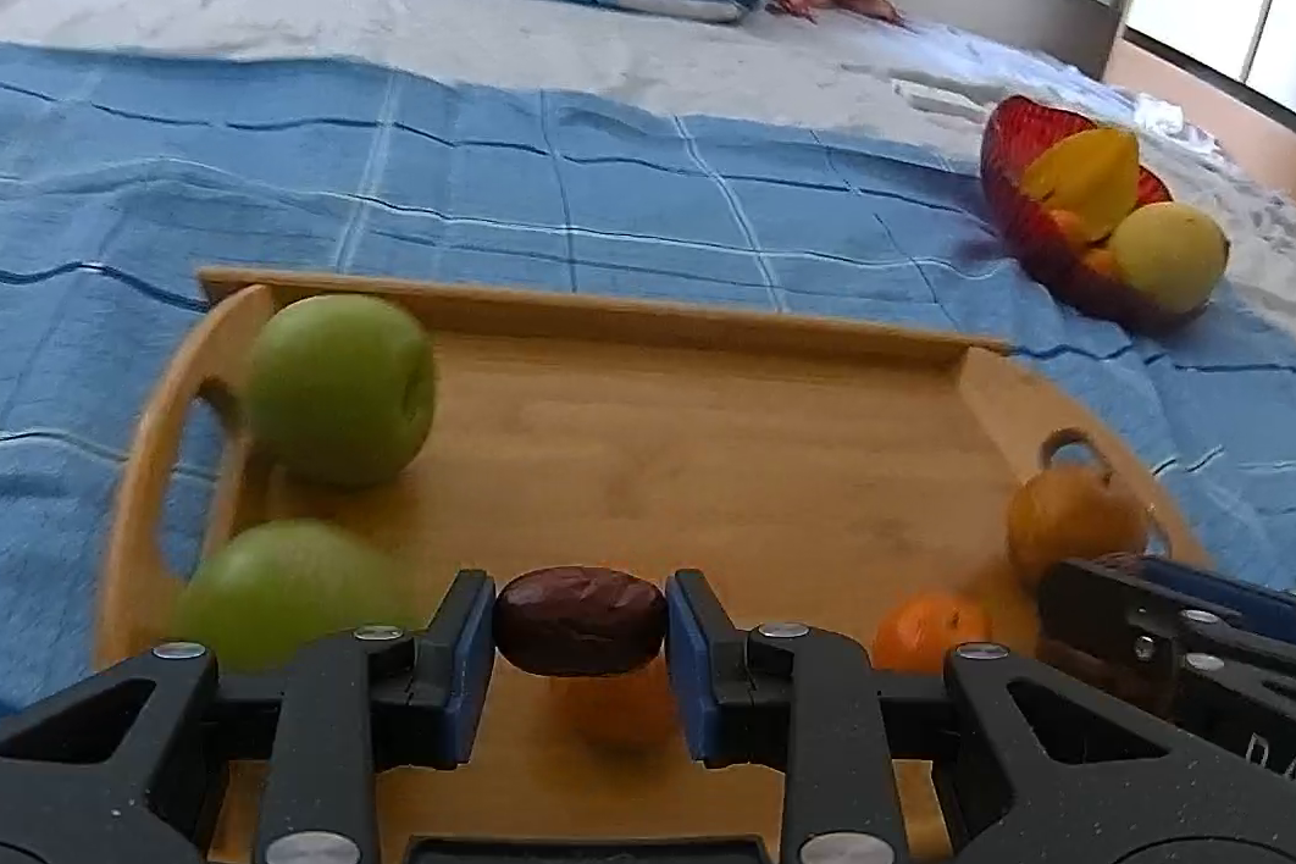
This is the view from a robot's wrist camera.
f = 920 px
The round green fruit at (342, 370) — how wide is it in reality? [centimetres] 5.8
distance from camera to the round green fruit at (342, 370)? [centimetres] 25.5
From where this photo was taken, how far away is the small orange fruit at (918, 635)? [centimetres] 23.5
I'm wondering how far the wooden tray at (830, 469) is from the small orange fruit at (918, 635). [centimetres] 10.9
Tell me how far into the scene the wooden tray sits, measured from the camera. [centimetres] 33.7
